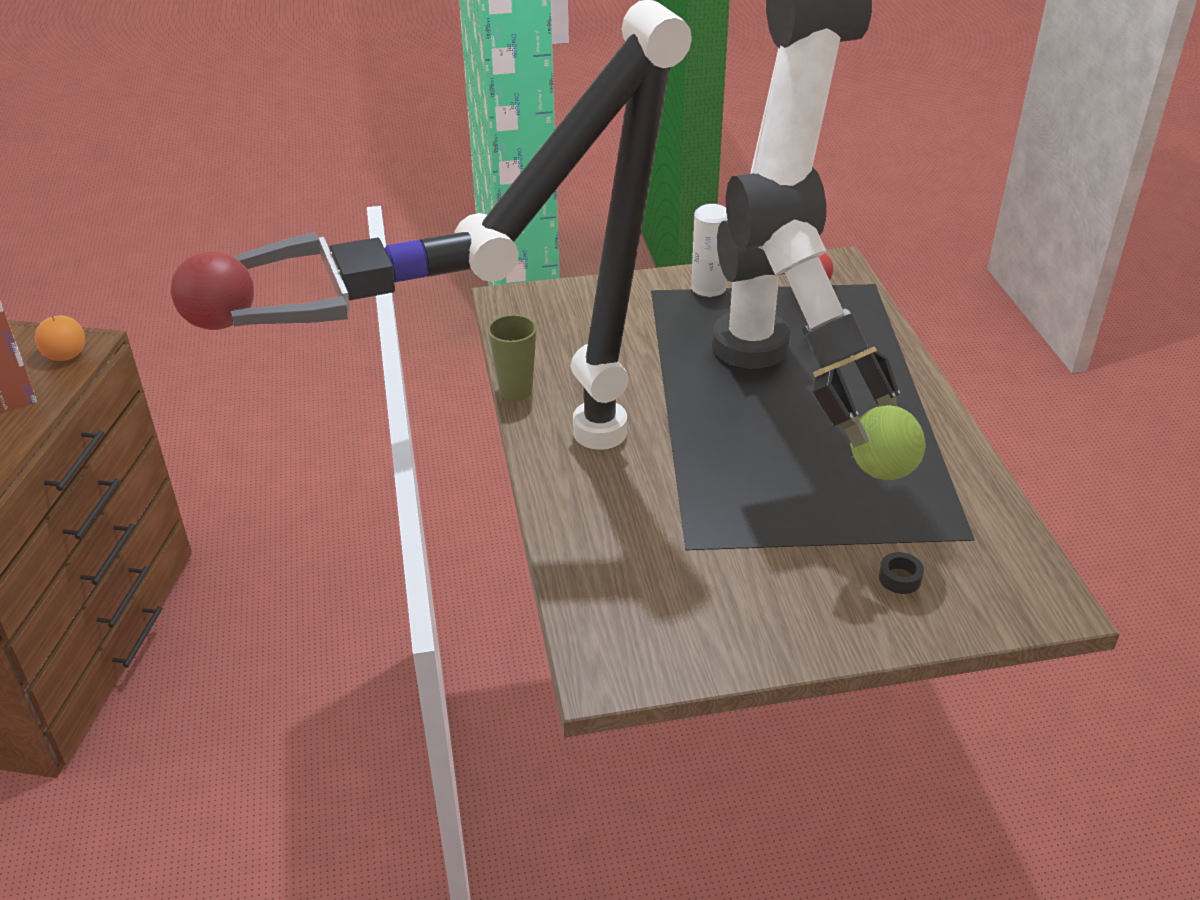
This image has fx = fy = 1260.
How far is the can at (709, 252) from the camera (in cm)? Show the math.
Real size: about 14.1 cm
Opposite edges: (709, 204), (709, 297)
Size in the image = 297 - 204 = 93 px
Distance from the camera = focal length * real size / size in the image = 1260 * 14.1 / 93 = 191.0 cm
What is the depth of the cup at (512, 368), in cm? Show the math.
Real size: about 11.6 cm
Opposite edges: (512, 314), (512, 400)
Size in the image = 400 - 314 = 86 px
Distance from the camera = focal length * real size / size in the image = 1260 * 11.6 / 86 = 170.0 cm
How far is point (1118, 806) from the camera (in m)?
2.148
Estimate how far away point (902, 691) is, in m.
2.343
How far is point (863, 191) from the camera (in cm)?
382.1
